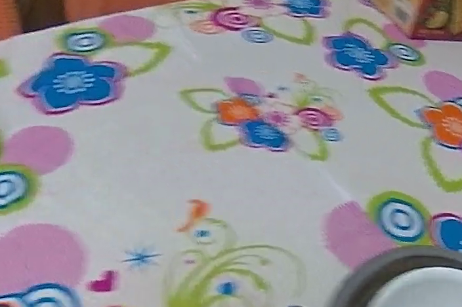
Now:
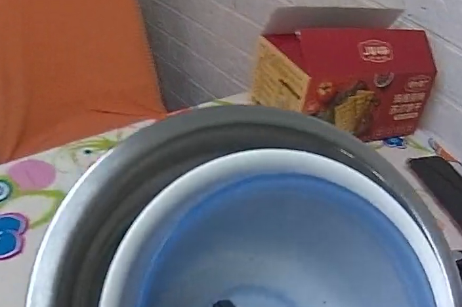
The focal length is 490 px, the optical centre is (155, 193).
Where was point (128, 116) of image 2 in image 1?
hidden
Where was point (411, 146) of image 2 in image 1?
out of view
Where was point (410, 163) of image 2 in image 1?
out of view
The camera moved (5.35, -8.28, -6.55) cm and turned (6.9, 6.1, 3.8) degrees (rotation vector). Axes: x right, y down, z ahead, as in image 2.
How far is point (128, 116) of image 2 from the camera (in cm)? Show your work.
Same point in image 1: hidden, so can't triangulate
Estimated depth ~ 106.2 cm
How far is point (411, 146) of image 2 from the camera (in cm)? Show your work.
Same point in image 1: out of view, so can't triangulate
Estimated depth ~ 62.8 cm
